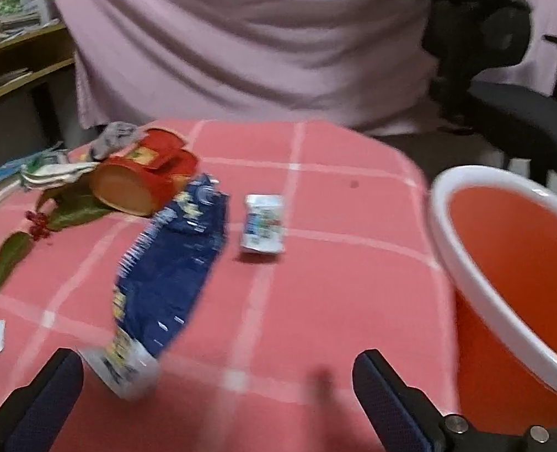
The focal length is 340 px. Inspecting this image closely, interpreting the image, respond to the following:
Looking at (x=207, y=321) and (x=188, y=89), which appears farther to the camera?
(x=188, y=89)

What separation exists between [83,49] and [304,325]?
1125 millimetres

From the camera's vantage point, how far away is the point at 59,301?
0.516 ft

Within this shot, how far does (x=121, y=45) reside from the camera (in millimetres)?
890

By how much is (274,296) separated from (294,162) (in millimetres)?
160

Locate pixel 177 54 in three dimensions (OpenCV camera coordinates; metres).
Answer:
(-0.288, -0.538, 0.922)

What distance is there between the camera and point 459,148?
1056 millimetres

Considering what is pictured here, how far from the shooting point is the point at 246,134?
33.9 cm

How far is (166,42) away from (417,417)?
3.589 feet

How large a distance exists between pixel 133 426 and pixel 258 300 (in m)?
0.09

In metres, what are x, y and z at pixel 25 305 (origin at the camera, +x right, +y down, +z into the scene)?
(-0.147, 0.045, 0.154)

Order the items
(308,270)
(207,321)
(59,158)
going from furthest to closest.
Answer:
1. (59,158)
2. (308,270)
3. (207,321)

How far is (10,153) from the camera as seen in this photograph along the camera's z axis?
1.00 meters

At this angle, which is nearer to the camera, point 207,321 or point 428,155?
point 207,321

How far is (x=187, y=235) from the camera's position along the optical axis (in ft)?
0.59

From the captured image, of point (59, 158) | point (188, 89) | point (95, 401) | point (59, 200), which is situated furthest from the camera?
point (188, 89)

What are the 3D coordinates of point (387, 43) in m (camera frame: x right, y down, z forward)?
(0.341, -0.529, 0.855)

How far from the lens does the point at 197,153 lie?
315mm

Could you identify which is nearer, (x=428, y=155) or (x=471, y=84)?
(x=471, y=84)

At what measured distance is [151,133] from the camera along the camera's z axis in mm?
247

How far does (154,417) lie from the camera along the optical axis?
0.376ft

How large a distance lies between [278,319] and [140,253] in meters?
0.08

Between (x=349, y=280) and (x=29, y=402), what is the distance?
0.16 meters
